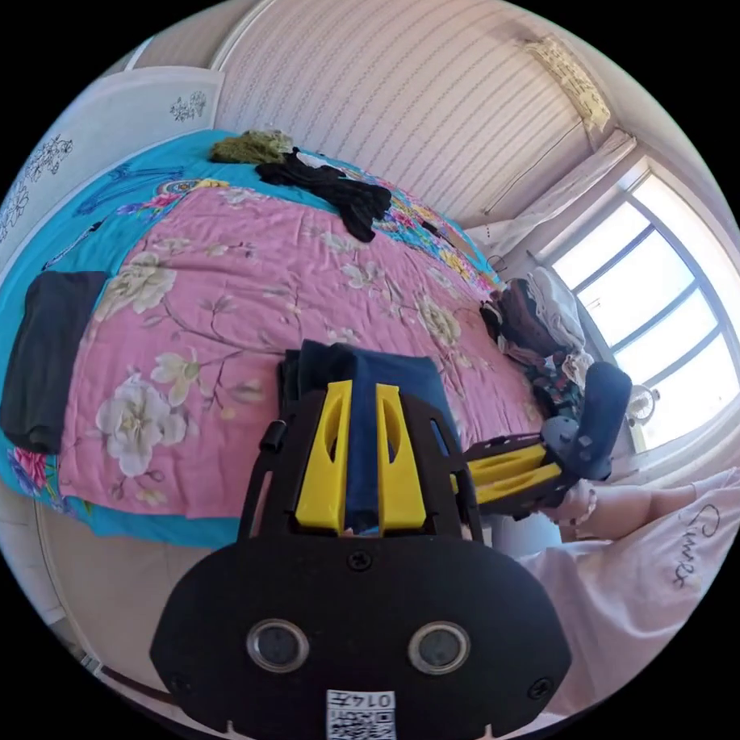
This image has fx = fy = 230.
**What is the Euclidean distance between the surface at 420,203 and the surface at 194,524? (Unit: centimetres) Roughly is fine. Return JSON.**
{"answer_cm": 197}

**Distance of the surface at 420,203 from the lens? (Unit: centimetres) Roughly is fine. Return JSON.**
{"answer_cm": 142}

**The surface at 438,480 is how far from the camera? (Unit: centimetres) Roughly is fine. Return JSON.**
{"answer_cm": 7}

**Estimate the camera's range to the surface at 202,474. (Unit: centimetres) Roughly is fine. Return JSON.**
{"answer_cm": 19}

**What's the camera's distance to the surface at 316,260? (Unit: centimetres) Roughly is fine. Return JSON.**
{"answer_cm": 47}

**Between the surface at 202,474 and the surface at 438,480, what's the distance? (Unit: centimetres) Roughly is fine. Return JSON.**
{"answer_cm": 26}

